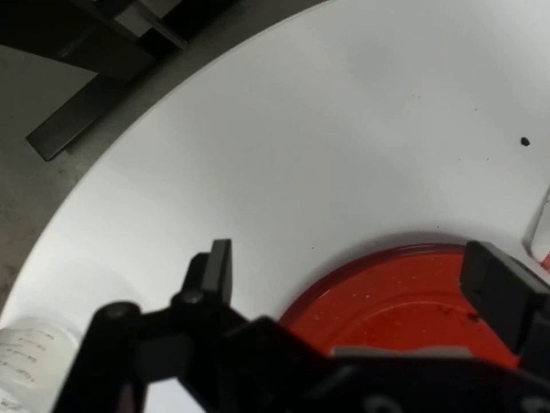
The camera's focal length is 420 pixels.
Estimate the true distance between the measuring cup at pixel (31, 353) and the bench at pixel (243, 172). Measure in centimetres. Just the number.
19.1
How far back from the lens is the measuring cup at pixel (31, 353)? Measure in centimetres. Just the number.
28.4
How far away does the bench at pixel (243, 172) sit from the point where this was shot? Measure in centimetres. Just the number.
30.6
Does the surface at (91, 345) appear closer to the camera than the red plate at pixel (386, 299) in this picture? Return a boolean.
True
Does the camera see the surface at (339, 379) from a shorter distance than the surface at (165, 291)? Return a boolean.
True
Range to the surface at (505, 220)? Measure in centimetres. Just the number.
32.7
